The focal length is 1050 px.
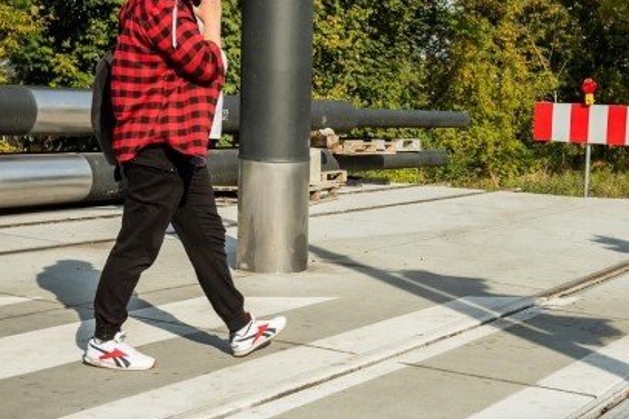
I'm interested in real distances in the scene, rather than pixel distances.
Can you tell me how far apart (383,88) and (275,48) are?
20.1m

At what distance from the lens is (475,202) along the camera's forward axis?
42.2 ft

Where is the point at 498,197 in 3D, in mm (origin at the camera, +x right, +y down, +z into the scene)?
(2394, -151, 13505)

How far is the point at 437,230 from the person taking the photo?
396 inches

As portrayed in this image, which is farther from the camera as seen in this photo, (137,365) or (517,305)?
(517,305)

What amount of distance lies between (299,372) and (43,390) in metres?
1.07

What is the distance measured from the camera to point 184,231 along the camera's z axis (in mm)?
4867

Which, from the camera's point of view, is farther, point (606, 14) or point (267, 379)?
point (606, 14)

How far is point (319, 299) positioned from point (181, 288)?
927 millimetres

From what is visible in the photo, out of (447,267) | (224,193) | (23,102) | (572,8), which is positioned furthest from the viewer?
(572,8)

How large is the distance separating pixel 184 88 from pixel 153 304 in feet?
6.25

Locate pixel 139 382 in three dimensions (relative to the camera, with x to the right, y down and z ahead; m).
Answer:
(-0.73, 0.73, 4.50)

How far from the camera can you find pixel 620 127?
14.5 m

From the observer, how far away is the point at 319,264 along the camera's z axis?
7.79 metres

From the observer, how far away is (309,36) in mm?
7101

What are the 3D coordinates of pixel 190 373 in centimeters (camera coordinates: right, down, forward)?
(-54, 72, 466)

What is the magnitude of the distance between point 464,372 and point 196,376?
1205 millimetres

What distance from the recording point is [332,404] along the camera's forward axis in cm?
424

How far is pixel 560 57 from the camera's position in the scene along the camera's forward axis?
36466 millimetres

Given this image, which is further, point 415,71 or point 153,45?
point 415,71

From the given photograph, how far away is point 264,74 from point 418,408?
11.2ft

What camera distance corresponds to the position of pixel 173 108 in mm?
4650

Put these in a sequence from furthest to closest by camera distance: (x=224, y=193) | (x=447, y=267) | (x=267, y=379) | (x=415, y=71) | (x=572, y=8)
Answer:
(x=572, y=8)
(x=415, y=71)
(x=224, y=193)
(x=447, y=267)
(x=267, y=379)
